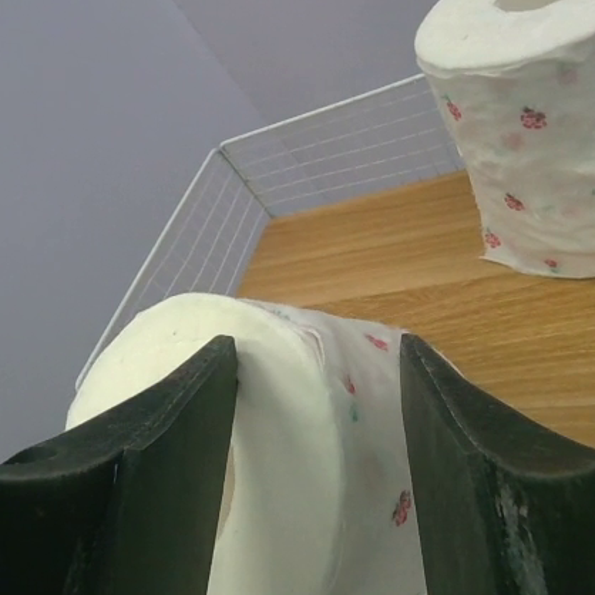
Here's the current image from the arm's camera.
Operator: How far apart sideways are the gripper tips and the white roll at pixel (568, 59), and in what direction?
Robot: 80 millimeters right
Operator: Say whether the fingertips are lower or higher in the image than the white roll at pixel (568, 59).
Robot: lower
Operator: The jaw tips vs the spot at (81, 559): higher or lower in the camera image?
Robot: higher
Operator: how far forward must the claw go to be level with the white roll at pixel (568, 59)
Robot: 89 millimeters
